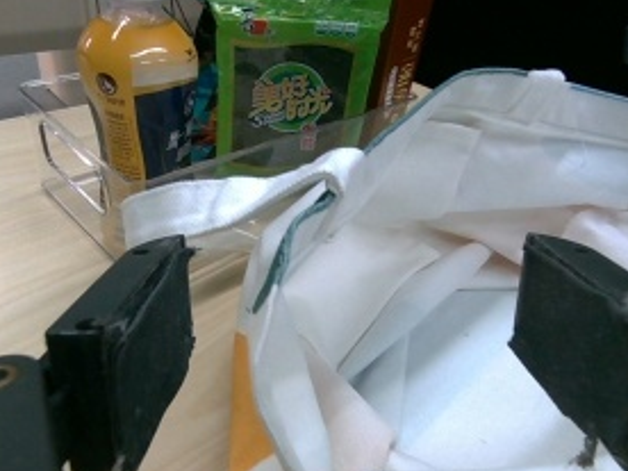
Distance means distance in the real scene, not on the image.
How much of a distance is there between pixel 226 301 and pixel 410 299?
11.2 cm

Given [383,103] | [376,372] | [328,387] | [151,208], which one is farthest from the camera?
[383,103]

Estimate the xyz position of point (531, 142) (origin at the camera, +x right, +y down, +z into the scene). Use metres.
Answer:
(0.133, -0.057, 0.300)

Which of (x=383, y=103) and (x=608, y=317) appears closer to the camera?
(x=608, y=317)

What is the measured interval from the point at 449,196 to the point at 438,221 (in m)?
0.033

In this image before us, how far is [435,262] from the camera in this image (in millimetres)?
337

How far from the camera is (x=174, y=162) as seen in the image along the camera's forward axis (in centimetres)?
27.7

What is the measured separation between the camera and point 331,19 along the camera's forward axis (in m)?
0.314

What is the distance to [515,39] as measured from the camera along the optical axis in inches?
45.60

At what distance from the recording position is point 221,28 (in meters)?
0.307

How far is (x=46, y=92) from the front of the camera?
344 mm

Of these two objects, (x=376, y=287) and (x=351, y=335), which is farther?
(x=376, y=287)

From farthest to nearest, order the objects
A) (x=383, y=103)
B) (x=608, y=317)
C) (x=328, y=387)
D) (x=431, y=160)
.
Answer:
(x=383, y=103), (x=431, y=160), (x=328, y=387), (x=608, y=317)

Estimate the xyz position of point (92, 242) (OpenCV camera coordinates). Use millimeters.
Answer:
(-146, 4, 324)

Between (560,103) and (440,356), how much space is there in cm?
16.3

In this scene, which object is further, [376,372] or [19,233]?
[19,233]

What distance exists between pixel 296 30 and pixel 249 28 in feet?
0.100

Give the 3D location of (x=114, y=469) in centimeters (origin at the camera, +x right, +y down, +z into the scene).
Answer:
(-2.8, 3.3, 7.0)

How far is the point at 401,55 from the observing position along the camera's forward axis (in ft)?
1.185

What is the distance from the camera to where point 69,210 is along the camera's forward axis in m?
0.344

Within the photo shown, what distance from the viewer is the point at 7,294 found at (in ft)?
0.911

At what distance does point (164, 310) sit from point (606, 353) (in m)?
0.070

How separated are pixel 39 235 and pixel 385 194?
225 millimetres
